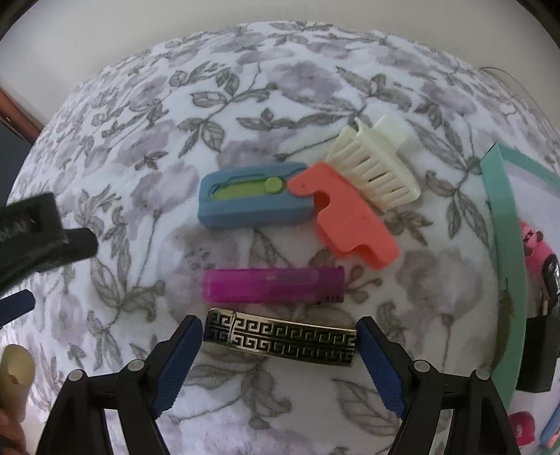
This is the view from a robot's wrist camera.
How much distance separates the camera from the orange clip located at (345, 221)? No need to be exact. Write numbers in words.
twelve centimetres
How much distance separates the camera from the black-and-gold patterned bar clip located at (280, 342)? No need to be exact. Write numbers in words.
eleven centimetres
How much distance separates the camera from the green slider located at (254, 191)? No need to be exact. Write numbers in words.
fourteen centimetres
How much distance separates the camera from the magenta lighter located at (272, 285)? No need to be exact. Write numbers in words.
twelve centimetres
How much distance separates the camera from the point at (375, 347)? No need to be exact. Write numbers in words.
eight centimetres
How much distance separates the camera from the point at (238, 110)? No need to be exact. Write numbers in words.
nineteen centimetres
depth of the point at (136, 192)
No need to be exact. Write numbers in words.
seventeen centimetres
